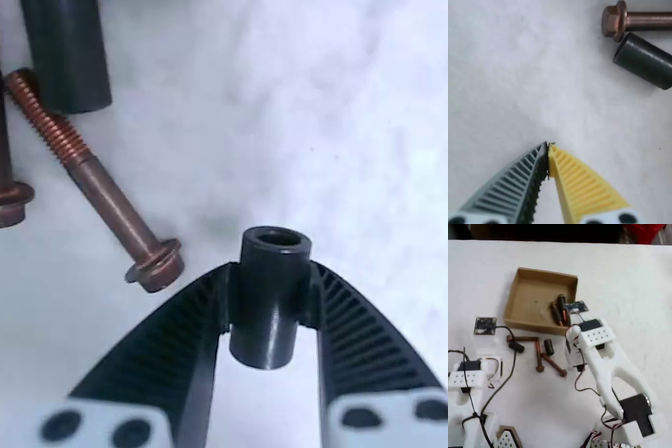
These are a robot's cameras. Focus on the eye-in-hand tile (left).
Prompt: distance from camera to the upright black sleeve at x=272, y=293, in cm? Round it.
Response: ~12 cm

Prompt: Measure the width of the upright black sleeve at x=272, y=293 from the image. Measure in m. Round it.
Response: ~0.02 m

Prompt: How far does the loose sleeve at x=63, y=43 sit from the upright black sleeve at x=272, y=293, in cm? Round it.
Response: ~8 cm

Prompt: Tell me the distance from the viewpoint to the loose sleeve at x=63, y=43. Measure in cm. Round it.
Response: ~10 cm

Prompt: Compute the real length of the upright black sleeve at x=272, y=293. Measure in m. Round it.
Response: ~0.04 m

